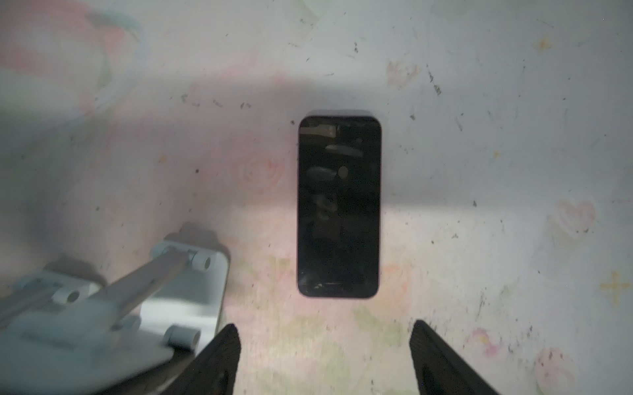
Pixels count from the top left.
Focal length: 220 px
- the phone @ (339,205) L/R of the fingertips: Right.
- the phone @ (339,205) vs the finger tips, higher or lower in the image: Higher.
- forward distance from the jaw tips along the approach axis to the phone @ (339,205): 109 mm.
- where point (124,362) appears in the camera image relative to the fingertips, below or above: Below.
